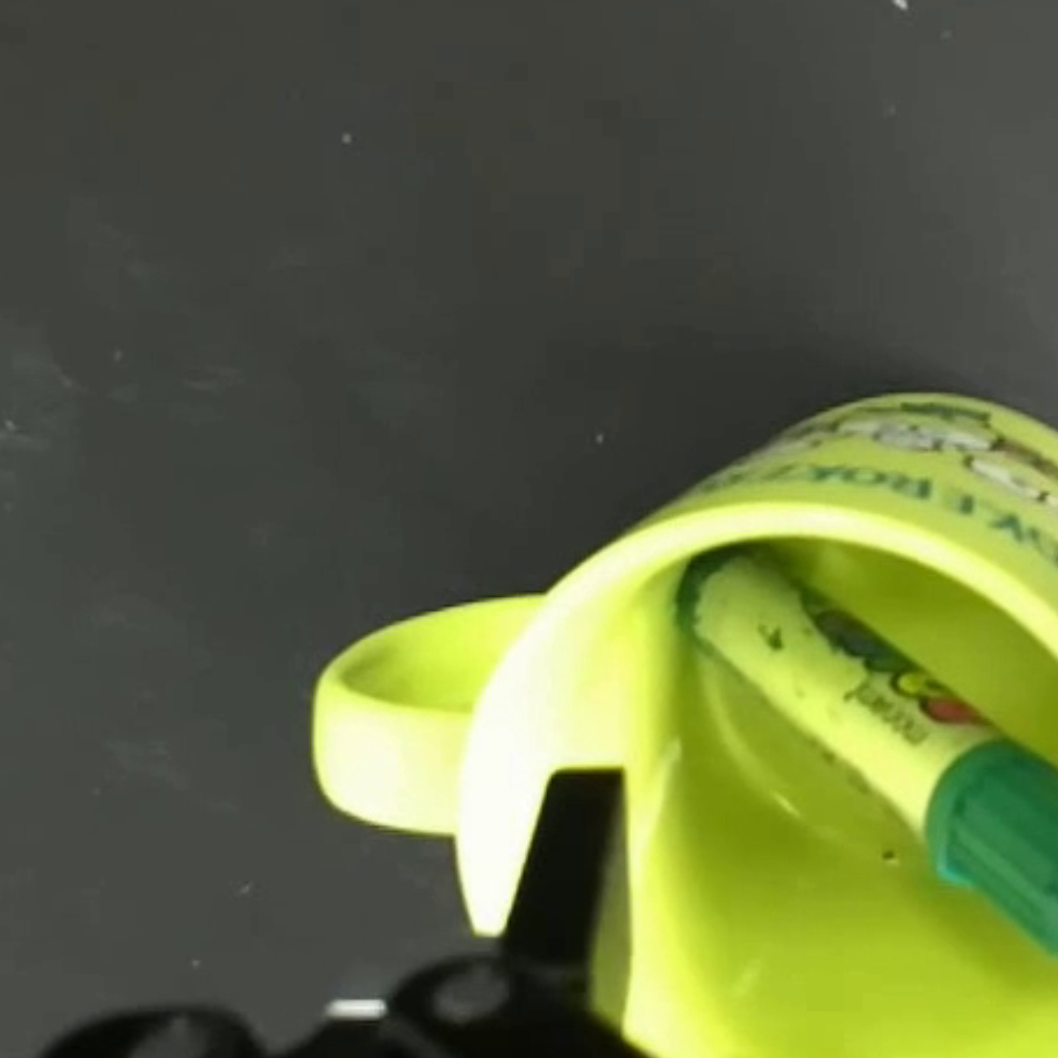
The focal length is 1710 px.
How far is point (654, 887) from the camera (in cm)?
24.9
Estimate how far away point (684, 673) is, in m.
0.28
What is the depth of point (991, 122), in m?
0.27
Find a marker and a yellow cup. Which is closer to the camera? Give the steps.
Marker: at (1033, 845), depth ≈ 18.7 cm
Yellow cup: at (826, 973), depth ≈ 25.3 cm
Comparison: 18.7 < 25.3
Closer: marker
